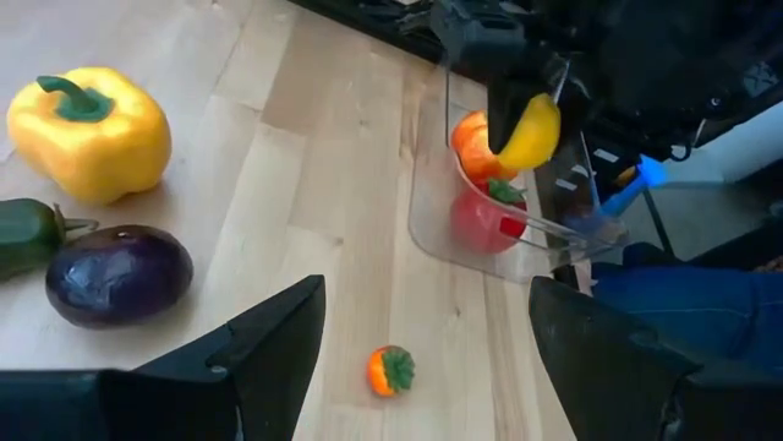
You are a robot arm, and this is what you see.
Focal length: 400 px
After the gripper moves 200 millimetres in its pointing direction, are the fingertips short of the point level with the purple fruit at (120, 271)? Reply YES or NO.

NO

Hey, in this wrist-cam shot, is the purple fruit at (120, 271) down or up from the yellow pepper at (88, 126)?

down

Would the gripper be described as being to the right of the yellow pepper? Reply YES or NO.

YES

